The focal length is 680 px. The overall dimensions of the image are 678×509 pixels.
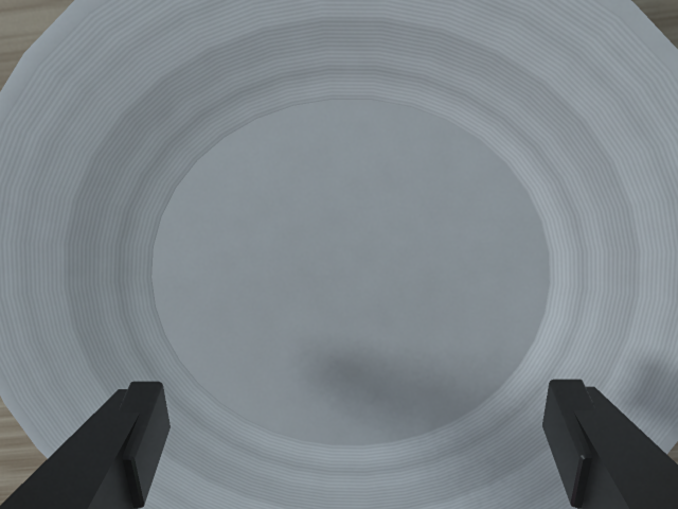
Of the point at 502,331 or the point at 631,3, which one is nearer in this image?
the point at 631,3

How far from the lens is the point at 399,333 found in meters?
0.174

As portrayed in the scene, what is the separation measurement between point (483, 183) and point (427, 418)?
0.069m

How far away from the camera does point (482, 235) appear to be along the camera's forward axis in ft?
0.529

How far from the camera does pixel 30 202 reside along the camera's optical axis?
14.6cm

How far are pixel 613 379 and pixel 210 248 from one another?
0.104 meters

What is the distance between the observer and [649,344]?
0.529 feet

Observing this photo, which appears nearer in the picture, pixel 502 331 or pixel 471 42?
pixel 471 42

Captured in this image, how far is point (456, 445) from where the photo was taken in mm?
188

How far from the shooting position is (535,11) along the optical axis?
4.93 inches

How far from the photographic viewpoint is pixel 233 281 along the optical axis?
168 mm

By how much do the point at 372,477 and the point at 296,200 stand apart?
3.35 inches

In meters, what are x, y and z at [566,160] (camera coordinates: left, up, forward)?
(-0.049, 0.020, 0.147)

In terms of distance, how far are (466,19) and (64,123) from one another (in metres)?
0.083

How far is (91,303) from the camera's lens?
6.49 inches

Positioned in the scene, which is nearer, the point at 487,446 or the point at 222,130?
the point at 222,130

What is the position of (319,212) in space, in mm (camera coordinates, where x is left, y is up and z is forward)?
(5, 10, 159)

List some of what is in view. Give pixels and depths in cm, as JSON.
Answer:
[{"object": "plate", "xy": [342, 240], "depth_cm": 16.2}]
